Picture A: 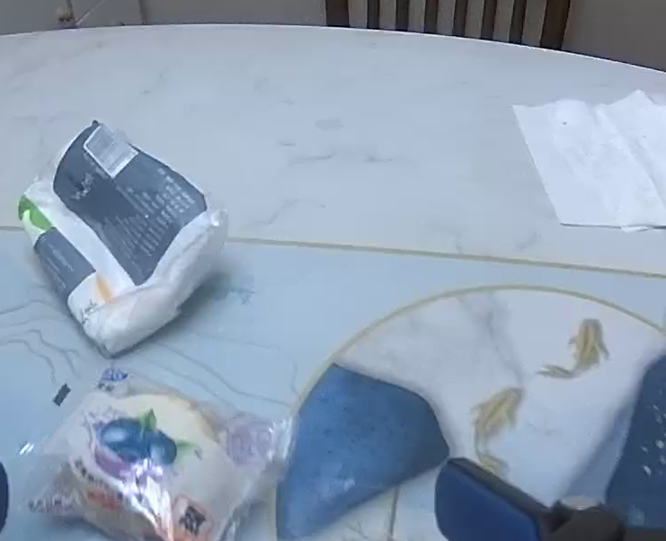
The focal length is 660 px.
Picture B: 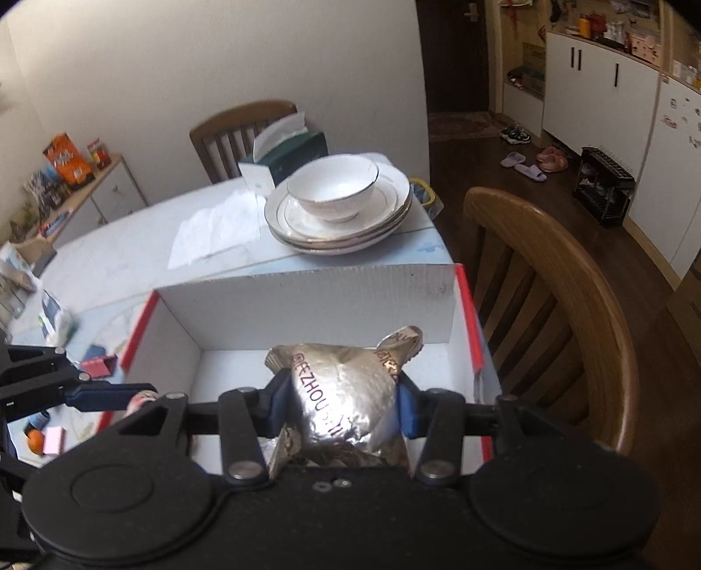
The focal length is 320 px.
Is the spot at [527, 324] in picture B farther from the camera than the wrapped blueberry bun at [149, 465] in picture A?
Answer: yes
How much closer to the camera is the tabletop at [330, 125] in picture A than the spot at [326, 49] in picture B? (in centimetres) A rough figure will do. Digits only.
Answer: 45
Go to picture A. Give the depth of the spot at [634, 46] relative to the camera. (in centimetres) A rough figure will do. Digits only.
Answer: 119
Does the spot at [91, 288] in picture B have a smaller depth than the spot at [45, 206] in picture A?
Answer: no
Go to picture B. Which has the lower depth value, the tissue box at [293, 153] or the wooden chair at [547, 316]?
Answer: wooden chair
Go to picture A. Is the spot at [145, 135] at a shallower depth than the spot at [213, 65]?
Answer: yes
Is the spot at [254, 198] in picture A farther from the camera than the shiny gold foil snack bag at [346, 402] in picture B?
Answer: yes
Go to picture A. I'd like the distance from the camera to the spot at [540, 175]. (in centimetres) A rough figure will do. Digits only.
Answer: 44
